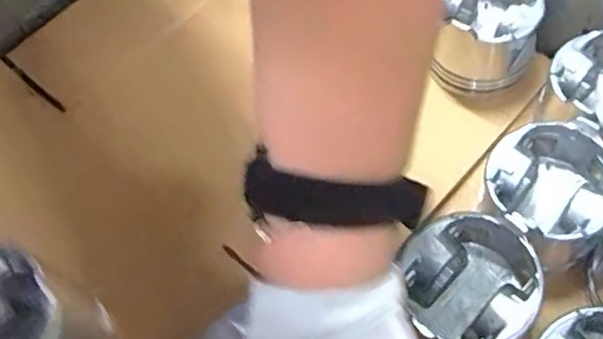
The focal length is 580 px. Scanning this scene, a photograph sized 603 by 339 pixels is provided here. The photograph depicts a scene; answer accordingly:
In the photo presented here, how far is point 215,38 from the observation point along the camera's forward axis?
29.29 inches

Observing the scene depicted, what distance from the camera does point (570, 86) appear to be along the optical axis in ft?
1.496

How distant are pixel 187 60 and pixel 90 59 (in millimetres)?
107

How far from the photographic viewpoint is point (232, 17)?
2.426ft

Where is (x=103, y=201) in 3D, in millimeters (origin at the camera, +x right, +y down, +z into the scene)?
(-218, 37, 699)

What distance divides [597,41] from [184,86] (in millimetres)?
477

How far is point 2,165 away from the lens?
678 mm

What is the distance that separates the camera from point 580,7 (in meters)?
0.488

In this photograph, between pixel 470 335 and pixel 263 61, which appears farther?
pixel 470 335

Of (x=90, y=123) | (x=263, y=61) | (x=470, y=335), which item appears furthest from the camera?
(x=90, y=123)

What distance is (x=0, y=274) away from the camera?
0.362 m

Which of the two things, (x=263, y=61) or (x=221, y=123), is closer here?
(x=263, y=61)

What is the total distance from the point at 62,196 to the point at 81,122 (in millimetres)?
89

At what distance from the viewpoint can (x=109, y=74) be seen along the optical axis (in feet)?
2.402

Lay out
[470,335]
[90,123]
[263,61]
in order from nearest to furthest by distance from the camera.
[263,61]
[470,335]
[90,123]

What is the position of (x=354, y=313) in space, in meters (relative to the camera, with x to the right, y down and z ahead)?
(0.024, 0.065, 0.256)

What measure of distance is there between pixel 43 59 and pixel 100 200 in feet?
0.564

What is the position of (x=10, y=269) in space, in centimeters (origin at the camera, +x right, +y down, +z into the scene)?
(-16.5, 5.9, 36.4)

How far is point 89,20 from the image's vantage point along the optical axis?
2.411 feet

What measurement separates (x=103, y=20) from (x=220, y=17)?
0.133m

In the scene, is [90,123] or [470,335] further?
[90,123]

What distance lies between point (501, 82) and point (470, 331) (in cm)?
26.9

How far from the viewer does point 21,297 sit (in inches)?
14.24
